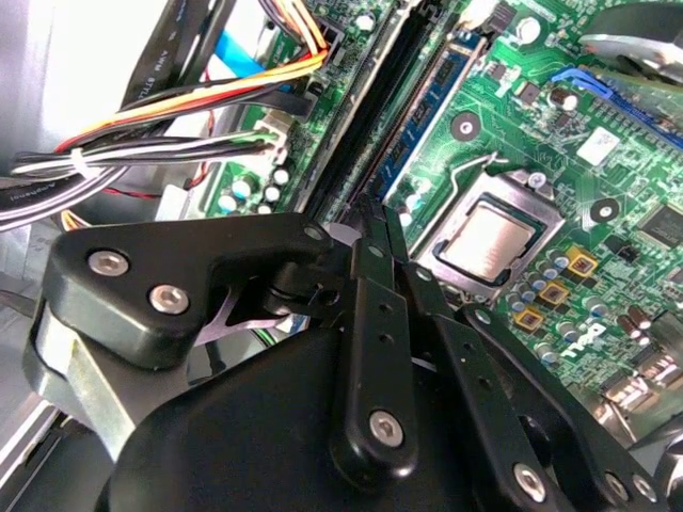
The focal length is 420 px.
Determine the distance from point <382, 323> to point <202, 141>.
[A] 16.8 cm [B] 8.5 cm

[B]

Estimate how far point <326, 430> lies from point <336, 358> in the physical scene.

1.8 cm

Straight-line distance, point <514, 416> to point <480, 266>?
[A] 52.1 cm [B] 25.0 cm [C] 12.0 cm

[C]

What's the range from the camera to point <202, 141>?
[A] 24.0 cm [B] 13.4 cm [C] 7.5 cm

[B]

Point <413, 434> closer than 5 cm to the lens?
[A] No [B] Yes

[A]

point <382, 323> further than 4.2 cm from cam
[A] Yes [B] No

[A]

